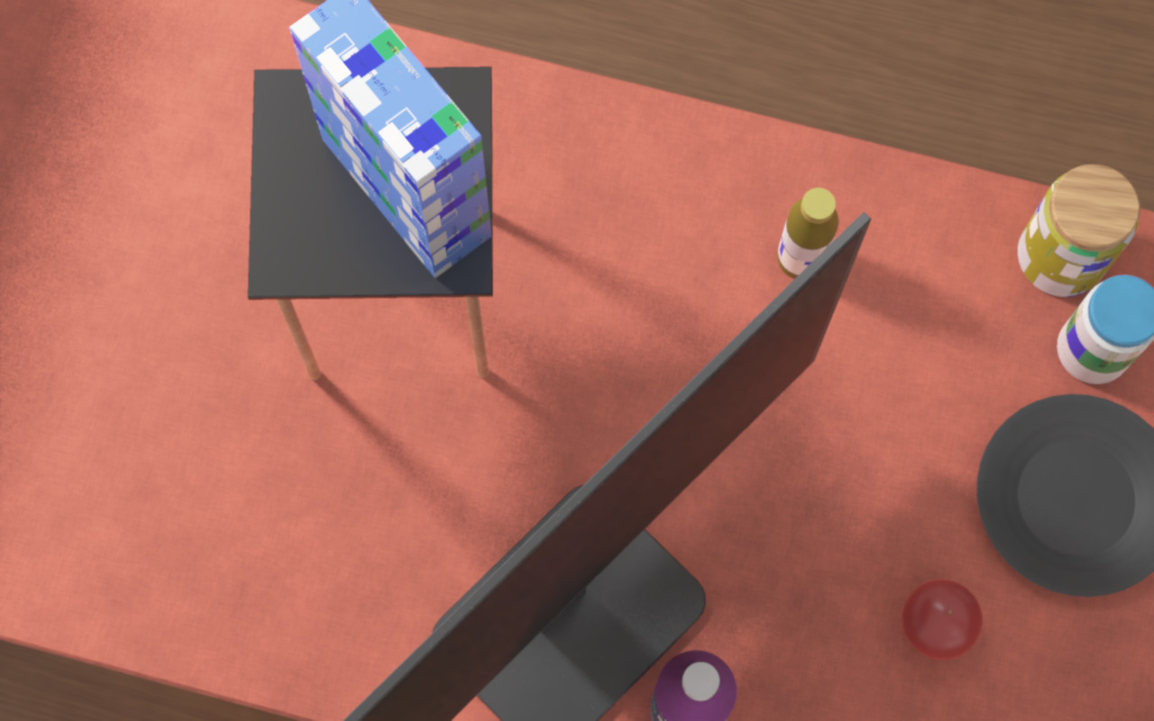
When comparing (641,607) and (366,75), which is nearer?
(366,75)

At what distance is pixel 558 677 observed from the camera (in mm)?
1970

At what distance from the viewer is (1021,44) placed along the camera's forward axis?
3.054 metres

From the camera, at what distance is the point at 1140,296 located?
6.377 feet

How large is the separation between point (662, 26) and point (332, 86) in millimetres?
1529

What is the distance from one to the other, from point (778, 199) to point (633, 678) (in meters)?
0.493

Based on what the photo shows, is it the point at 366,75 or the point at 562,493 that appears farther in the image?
the point at 562,493

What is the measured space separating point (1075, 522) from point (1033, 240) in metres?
0.268

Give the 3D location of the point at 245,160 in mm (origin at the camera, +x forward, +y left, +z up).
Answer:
(2118, 327, 197)

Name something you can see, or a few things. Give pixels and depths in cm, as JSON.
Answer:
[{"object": "box", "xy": [395, 131], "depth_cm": 155.7}, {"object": "bottle", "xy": [807, 231], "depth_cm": 197.1}]

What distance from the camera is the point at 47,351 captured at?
2.064 m

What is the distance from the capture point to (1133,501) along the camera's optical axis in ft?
6.637

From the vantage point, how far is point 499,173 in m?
2.115

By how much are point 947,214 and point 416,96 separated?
0.726 meters

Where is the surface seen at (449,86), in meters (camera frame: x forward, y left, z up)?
(1.807, 0.107, 0.230)

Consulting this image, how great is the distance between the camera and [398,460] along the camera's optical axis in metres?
2.035

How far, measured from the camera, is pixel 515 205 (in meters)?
2.106

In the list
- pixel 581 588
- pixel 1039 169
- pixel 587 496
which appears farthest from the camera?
pixel 1039 169
